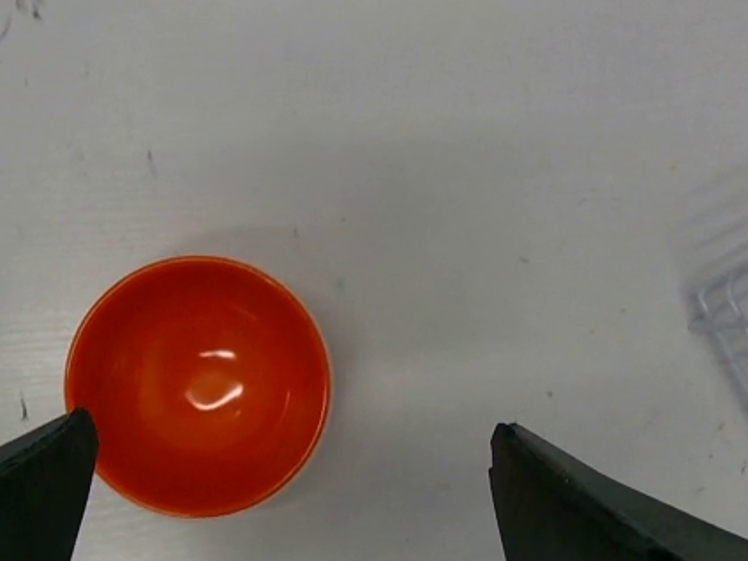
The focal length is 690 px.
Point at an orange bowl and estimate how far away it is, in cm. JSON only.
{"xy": [198, 366], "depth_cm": 33.0}
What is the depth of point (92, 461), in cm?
14.9
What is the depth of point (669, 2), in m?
0.399
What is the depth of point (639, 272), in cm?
38.7
